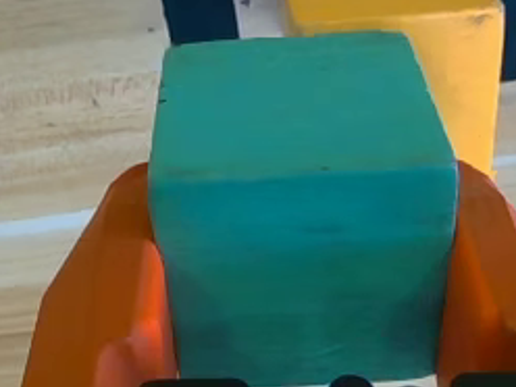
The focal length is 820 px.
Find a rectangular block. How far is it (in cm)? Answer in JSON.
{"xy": [300, 157], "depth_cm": 10.9}
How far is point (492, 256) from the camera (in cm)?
10.6
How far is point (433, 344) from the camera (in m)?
0.124
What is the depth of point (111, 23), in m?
0.233
